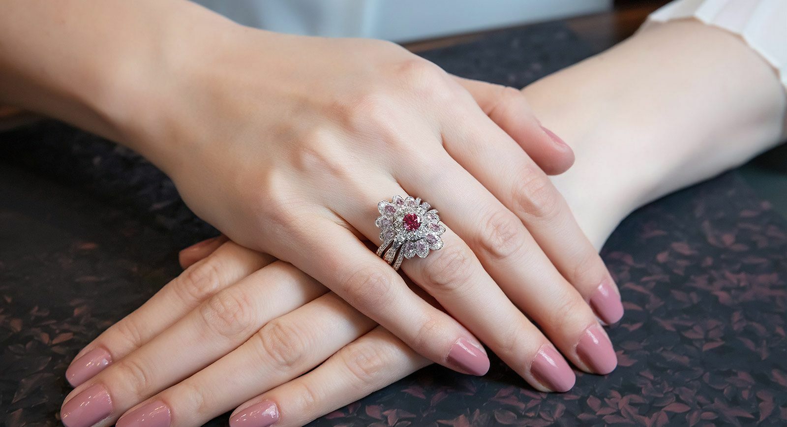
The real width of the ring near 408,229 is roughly 2 cm.
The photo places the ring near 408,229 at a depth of 26 cm.
